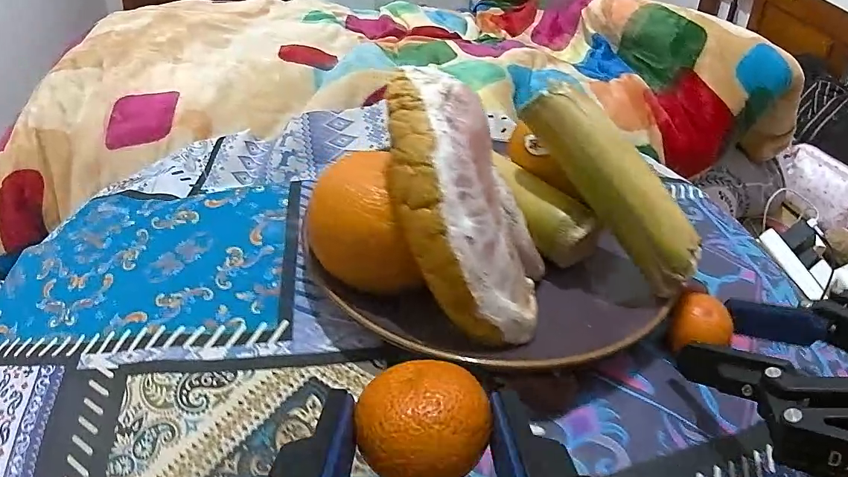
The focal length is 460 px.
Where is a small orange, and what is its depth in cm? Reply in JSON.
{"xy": [421, 423], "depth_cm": 10.6}
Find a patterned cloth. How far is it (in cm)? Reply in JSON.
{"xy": [155, 79], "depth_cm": 46.3}
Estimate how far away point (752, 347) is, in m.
0.199
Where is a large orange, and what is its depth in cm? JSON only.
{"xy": [354, 234], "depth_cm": 17.3}
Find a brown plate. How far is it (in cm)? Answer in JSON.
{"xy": [598, 305], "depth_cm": 20.5}
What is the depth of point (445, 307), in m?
0.164
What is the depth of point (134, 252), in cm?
22.5
